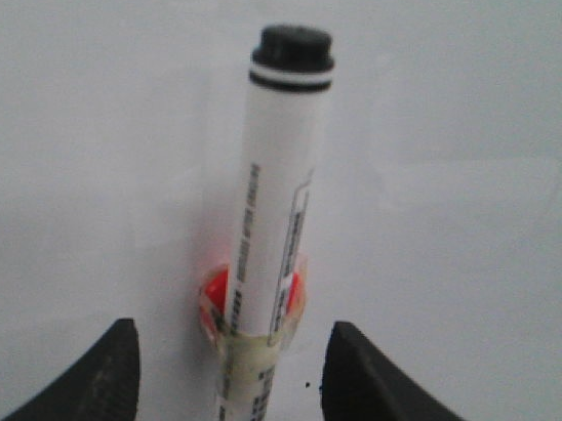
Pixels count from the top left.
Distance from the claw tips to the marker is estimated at 7 cm.
